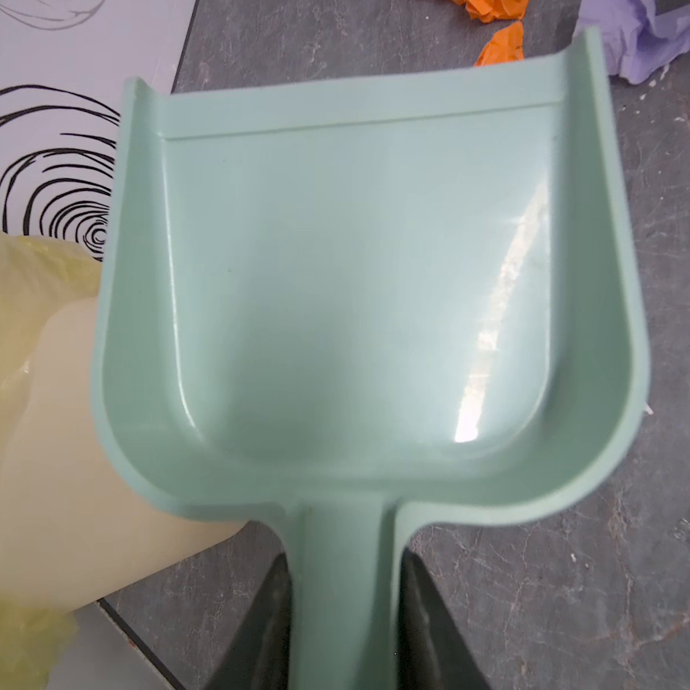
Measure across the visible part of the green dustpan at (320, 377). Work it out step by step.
True size ~ 13.7 cm
Edge pixels: (92, 402), (646, 342)
Size in the image = sqrt((646 - 92)**2 + (402 - 342)**2) = 557 px
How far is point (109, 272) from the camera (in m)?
0.110
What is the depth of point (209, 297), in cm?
13.0
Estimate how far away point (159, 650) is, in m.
0.402
